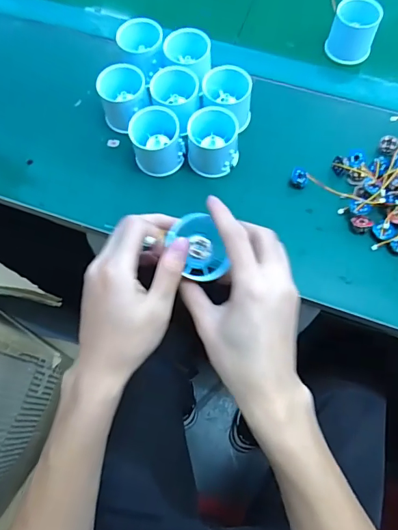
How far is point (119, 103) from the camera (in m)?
0.448
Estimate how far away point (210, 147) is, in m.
0.429
